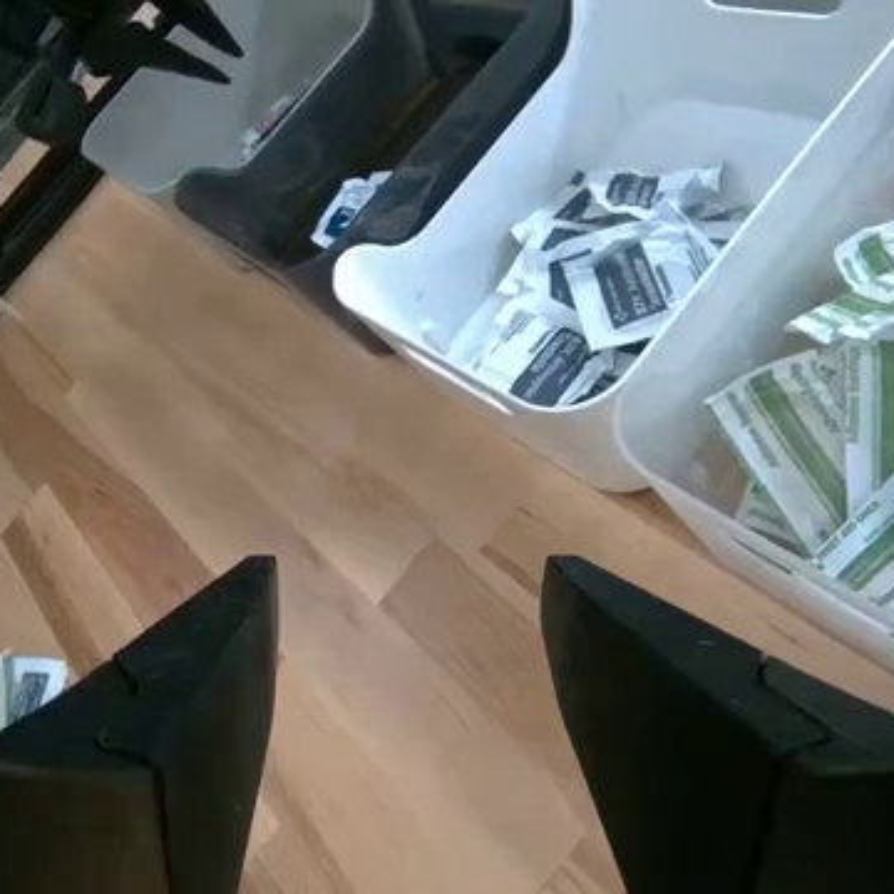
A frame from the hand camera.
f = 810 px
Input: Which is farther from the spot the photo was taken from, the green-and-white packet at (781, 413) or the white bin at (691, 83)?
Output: the white bin
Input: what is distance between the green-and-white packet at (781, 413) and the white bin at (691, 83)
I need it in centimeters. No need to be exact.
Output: 19 centimeters
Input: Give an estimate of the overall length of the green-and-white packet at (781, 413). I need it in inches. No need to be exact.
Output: 2 inches
